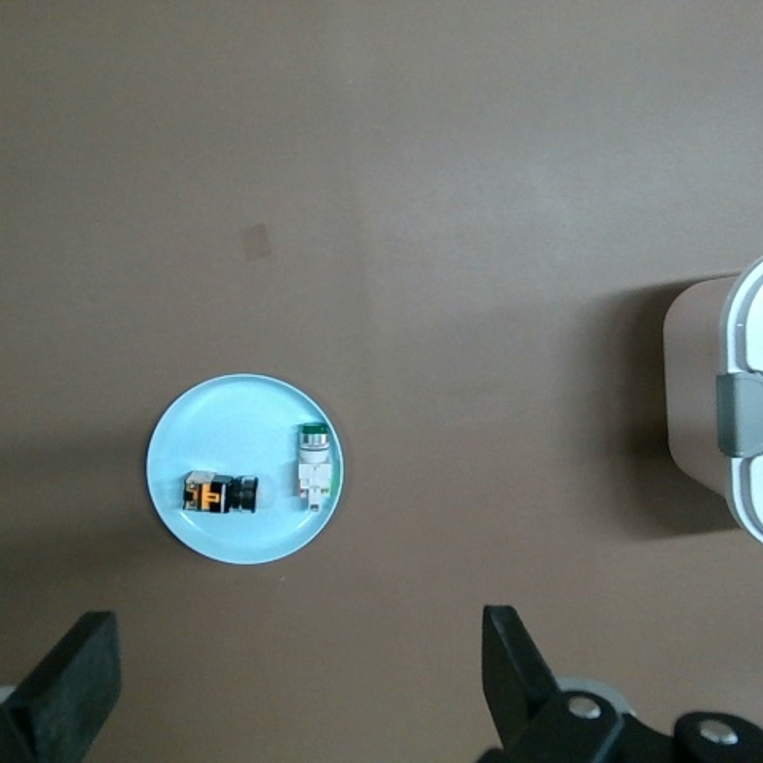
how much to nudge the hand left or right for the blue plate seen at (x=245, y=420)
That's 84 millimeters to the left.
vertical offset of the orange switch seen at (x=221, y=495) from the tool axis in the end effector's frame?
The TCP, moving up or down in the gripper's frame to center on the orange switch seen at (x=221, y=495), needs to go 72 millimeters down.
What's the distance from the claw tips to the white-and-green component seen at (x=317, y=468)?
I estimate 405 millimeters.
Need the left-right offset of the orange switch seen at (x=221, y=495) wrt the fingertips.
Maybe 103 millimeters to the left.
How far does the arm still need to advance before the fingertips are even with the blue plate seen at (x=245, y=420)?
Roughly 427 millimeters.
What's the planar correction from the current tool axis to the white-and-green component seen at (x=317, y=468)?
Go 15 millimeters to the left and 46 millimeters down.
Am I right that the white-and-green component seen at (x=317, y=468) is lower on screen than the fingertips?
No.
